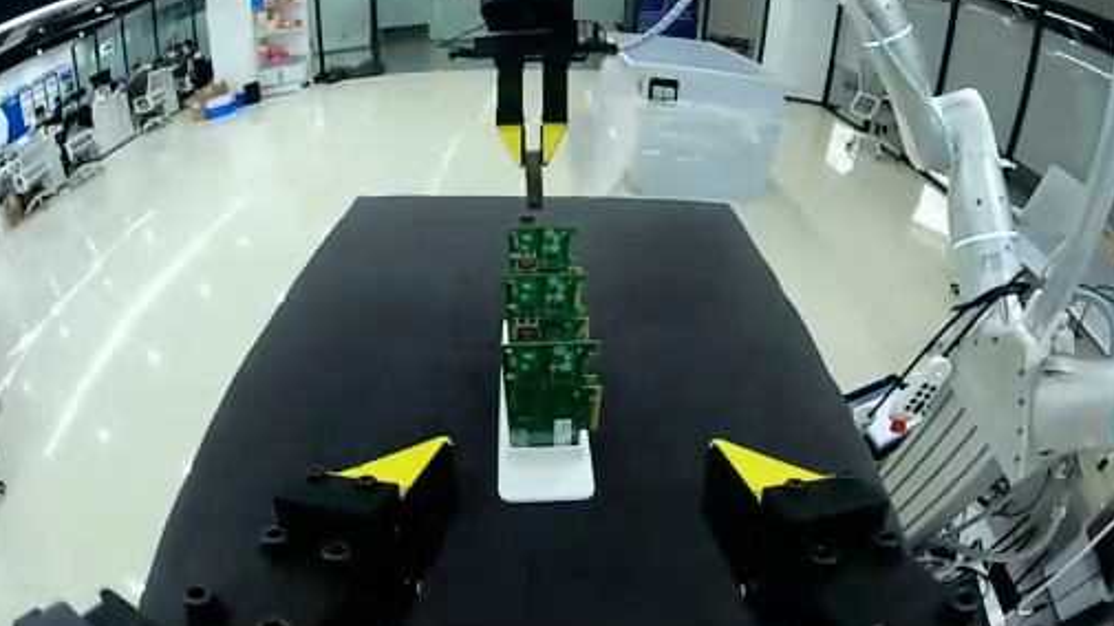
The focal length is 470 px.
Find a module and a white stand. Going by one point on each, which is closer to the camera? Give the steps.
Module: pixel (552, 353), depth ≈ 30.1 cm
White stand: pixel (532, 475), depth ≈ 36.6 cm
Comparison: 30.1 < 36.6
Closer to the camera: module
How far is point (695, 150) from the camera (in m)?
2.44
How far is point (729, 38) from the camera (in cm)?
505.4
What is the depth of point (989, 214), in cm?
52.9
